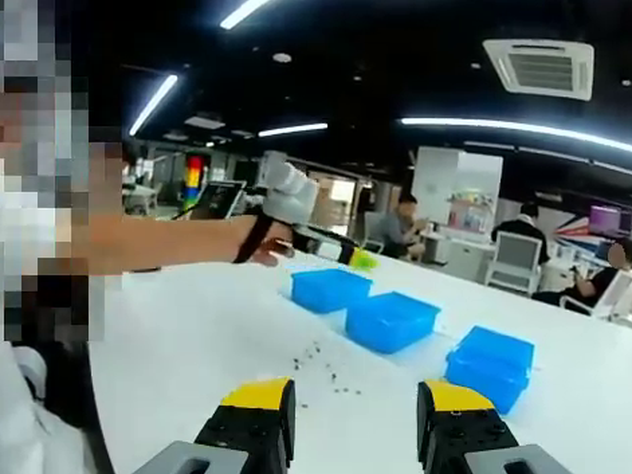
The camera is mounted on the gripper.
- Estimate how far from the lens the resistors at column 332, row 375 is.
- 33.1 centimeters.
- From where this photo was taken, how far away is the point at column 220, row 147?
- 504.1 centimeters.
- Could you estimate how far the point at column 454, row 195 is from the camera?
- 373.5 centimeters.
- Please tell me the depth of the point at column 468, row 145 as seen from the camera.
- 383.3 centimeters.
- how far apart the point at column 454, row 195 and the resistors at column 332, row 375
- 400.6 centimeters.
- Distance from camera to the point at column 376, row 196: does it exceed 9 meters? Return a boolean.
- False
